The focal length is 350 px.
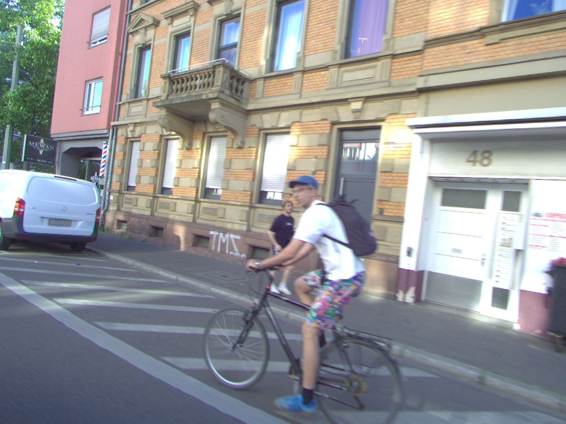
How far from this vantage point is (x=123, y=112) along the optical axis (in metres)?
14.9

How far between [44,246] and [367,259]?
10820 mm

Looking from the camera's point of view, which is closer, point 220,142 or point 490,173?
point 490,173

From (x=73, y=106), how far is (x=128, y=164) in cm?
523

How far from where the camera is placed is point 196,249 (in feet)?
37.2

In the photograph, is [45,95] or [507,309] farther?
[45,95]

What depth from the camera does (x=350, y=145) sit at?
29.7 ft

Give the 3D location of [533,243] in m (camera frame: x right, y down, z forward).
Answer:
(4.31, 0.52, 5.74)

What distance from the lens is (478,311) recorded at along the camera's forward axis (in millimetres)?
6636

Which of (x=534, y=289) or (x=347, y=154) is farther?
(x=347, y=154)

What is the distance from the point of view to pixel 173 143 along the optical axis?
13107 mm

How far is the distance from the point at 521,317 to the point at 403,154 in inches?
146

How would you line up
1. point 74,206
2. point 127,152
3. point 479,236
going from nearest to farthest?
point 479,236 < point 74,206 < point 127,152

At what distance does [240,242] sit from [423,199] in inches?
204

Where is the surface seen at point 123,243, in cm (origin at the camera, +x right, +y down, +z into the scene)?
(-551, 106, 1251)

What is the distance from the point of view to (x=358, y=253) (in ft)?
8.36

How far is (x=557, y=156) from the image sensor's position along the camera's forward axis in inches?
223

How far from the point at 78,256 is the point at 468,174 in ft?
31.1

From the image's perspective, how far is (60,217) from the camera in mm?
8726

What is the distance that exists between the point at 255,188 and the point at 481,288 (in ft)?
20.4

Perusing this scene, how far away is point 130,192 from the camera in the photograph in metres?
14.7

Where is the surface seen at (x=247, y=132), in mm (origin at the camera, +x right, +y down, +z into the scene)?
(-1032, -2243, 10376)

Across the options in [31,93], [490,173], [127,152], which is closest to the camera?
[490,173]
